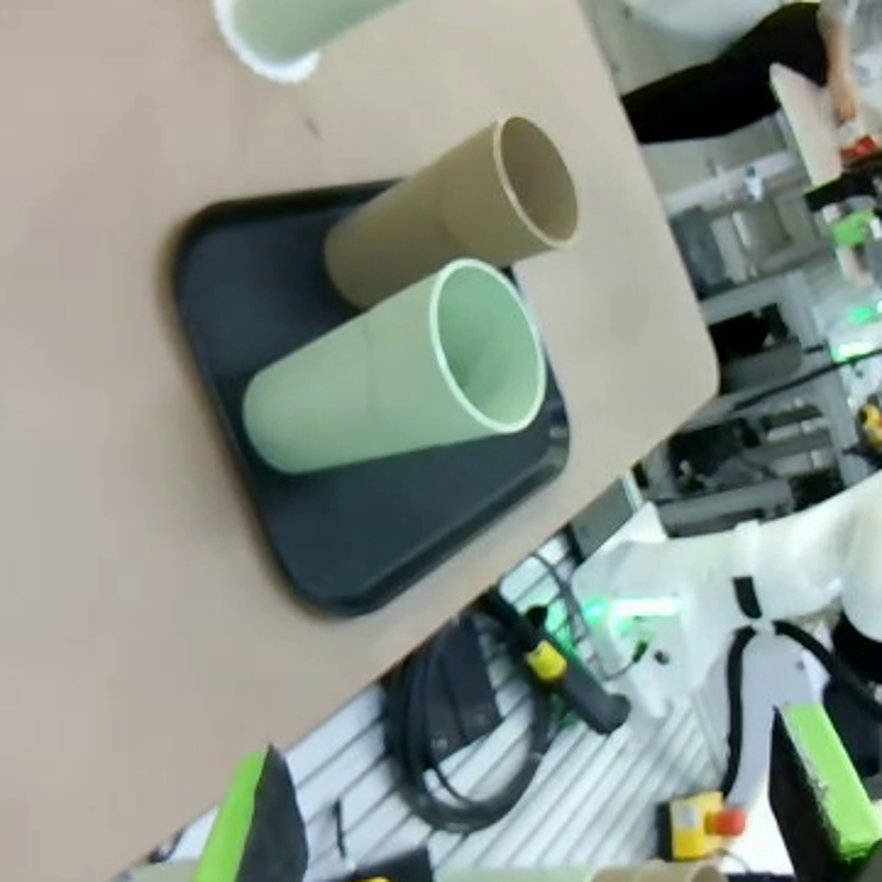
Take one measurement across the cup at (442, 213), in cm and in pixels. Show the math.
Physical size ≈ 16.5 cm
Edge pixels: (327, 252), (568, 171)
Size in pixels = √((568 − 327)² + (252 − 171)²) = 254 px
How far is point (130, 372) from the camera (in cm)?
44.8
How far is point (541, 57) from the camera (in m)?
0.925
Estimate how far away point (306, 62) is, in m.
0.616
